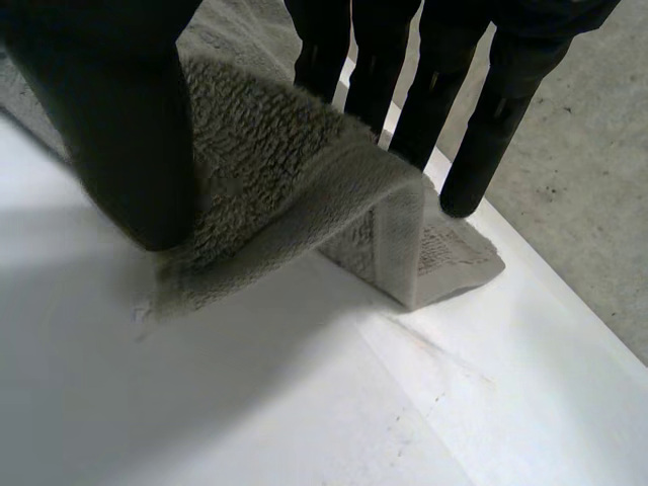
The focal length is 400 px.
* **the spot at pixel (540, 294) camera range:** 0.420 m
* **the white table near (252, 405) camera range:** 0.115 m
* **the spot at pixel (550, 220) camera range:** 0.600 m
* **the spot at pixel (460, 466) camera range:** 0.151 m
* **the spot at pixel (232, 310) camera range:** 0.135 m
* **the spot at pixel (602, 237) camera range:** 0.567 m
